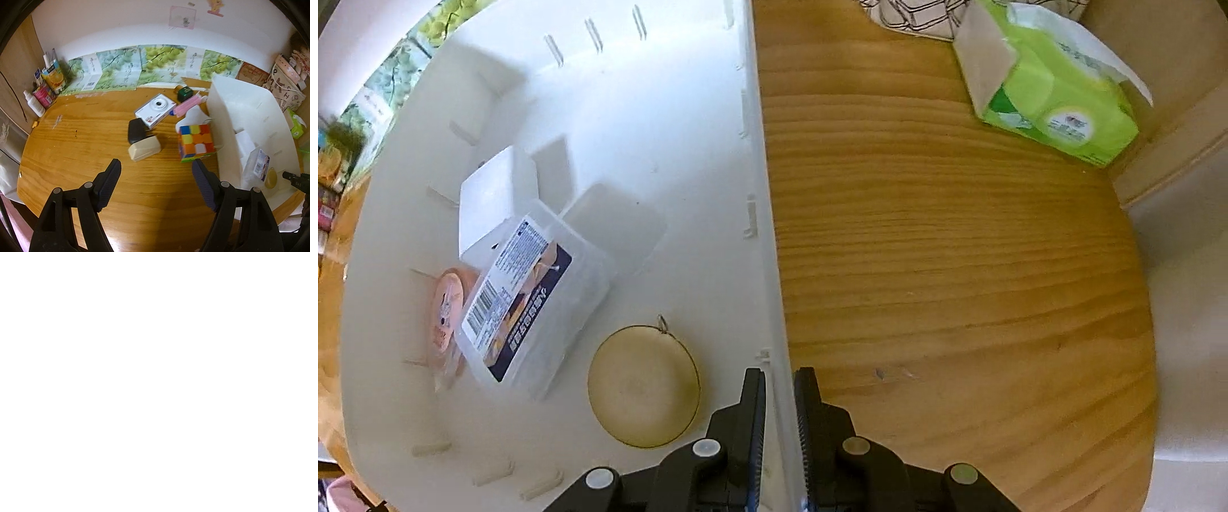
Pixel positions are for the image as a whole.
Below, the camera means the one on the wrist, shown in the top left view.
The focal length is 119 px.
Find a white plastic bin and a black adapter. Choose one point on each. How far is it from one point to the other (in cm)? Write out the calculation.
White plastic bin: at (240, 108), depth ~ 29.9 cm
Black adapter: at (135, 130), depth ~ 24.3 cm
Offset in the image plane ~ 31.3 cm
Depth offset = 29.9 - 24.3 = 5.6 cm
Straight-line distance = sqrt(offset in the image plane**2 + depth offset**2) = sqrt(31.3**2 + 5.6**2) = 31.8 cm
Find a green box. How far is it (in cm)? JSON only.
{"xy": [185, 93], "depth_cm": 27.6}
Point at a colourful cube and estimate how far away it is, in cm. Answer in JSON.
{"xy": [196, 141], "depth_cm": 19.2}
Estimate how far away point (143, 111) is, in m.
0.271
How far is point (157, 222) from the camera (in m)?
0.172
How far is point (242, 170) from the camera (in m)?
0.132
